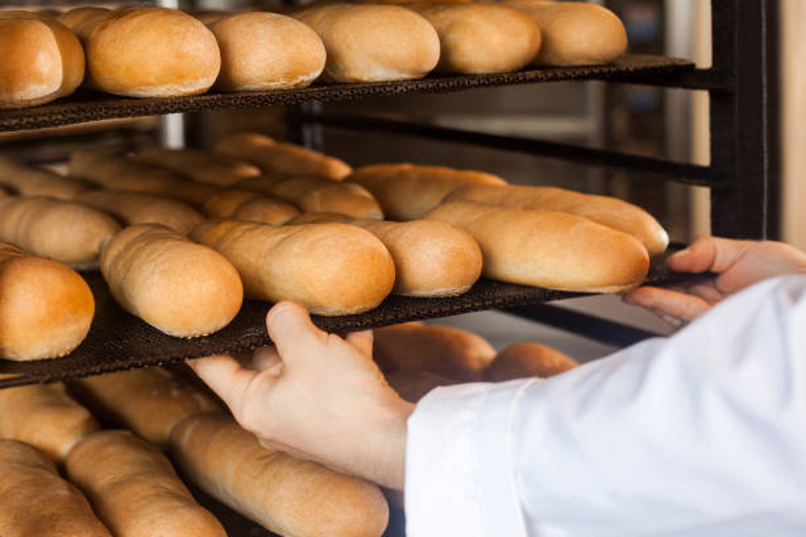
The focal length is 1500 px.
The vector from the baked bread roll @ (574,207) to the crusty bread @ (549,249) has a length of 11.4 cm.
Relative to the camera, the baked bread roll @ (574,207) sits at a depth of 124.2 cm.
